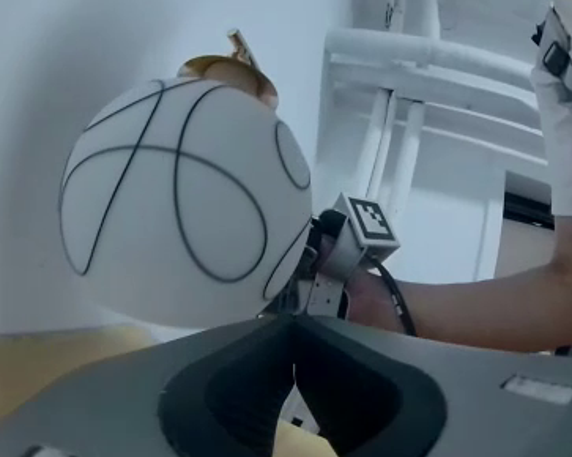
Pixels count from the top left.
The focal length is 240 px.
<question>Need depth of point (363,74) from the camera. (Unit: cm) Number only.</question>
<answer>111.2</answer>
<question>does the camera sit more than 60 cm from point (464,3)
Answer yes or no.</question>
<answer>Yes.</answer>
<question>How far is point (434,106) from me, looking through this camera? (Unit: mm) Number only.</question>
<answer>1198</answer>
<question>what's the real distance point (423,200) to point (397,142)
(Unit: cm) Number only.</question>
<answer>36.3</answer>
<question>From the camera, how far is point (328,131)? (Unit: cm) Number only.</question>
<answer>143.9</answer>
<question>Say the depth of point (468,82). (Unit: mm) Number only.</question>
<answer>921</answer>
